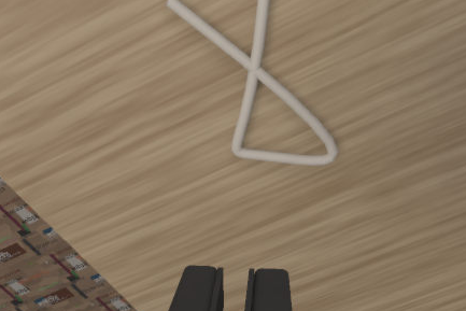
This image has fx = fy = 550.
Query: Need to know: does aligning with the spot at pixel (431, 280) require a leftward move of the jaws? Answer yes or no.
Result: no
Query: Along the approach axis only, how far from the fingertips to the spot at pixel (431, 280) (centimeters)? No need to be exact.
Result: 22cm more.
